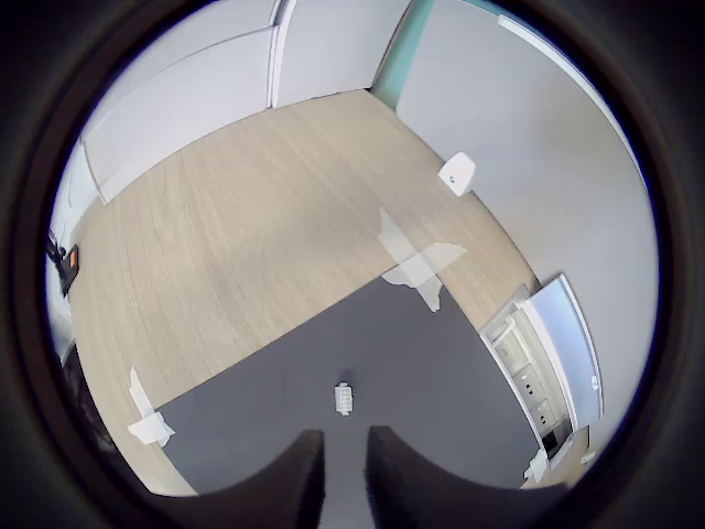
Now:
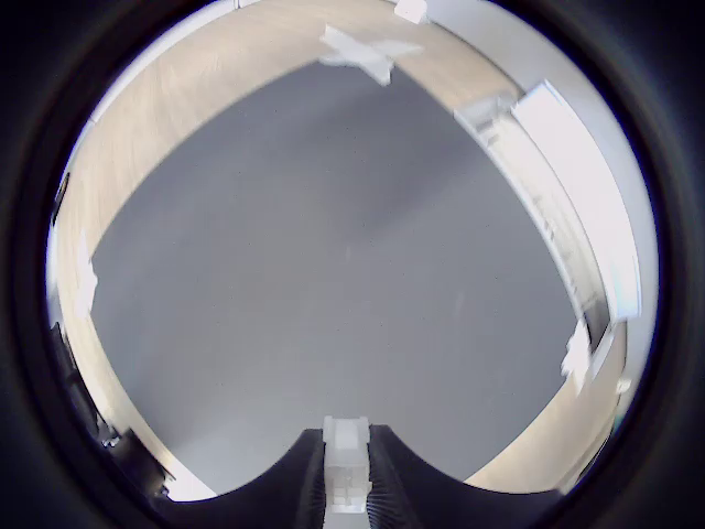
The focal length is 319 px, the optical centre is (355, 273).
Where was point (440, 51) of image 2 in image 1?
[477, 250]
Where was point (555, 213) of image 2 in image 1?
[538, 376]
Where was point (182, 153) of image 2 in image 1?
[269, 359]
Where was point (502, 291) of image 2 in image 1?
[491, 446]
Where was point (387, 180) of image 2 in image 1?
[432, 399]
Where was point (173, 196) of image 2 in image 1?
[269, 398]
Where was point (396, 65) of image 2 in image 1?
[443, 284]
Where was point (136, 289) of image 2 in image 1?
[235, 453]
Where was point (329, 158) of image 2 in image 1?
[396, 386]
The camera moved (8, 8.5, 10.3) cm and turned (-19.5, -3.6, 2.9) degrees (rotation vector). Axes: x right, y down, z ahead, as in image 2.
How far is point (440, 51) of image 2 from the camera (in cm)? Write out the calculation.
Match in image 1: (477, 250)
Lens distortion: too large to triangulate
Depth ≈ 22.4 cm
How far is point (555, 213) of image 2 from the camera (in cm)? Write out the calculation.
Match in image 1: (538, 376)
Lens distortion: too large to triangulate
Depth ≈ 26.9 cm
